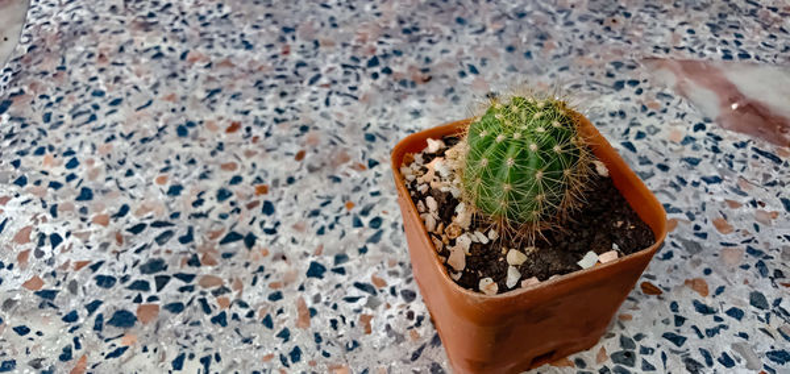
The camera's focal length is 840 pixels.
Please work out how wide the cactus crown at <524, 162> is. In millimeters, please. 37
